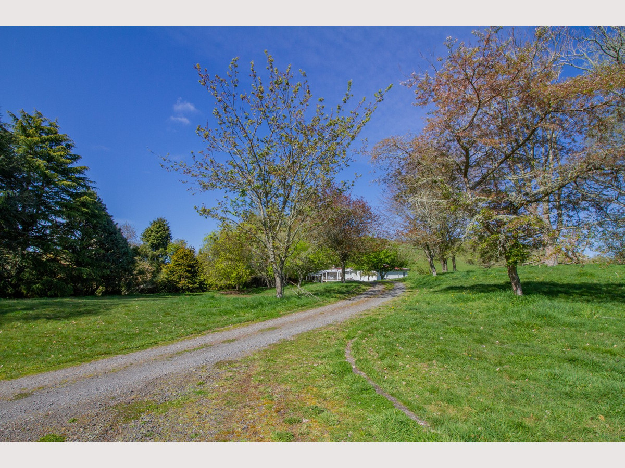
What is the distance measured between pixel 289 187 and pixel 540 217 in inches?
418

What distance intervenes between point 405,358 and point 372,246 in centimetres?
2082

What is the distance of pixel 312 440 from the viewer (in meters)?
3.29

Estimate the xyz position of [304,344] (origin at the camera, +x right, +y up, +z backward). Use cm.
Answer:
(-20, -288, -727)

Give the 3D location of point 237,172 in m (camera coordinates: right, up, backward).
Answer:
(-3.76, 3.08, -13.96)

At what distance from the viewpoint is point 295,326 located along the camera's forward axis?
366 inches

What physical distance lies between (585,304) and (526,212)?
3.72 metres

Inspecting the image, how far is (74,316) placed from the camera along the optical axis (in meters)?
10.5

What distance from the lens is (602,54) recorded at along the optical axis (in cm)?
1516

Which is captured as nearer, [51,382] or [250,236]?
[51,382]

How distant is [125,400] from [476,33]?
13917 millimetres

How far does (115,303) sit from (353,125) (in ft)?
48.4

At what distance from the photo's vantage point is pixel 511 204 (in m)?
10.8

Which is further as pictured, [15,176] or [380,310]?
[15,176]

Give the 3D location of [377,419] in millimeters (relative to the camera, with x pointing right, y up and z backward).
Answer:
(825, -2362, -3557)

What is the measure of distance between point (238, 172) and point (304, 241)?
13758 millimetres

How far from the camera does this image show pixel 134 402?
169 inches

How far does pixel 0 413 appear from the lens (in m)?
4.09

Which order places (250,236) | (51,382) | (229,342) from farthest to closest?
(250,236) → (229,342) → (51,382)

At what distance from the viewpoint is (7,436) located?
3.50 metres

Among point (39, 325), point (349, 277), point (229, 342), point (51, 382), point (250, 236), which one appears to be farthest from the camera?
point (349, 277)

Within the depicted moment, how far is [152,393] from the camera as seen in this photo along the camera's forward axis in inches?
181

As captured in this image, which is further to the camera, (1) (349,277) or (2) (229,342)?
(1) (349,277)
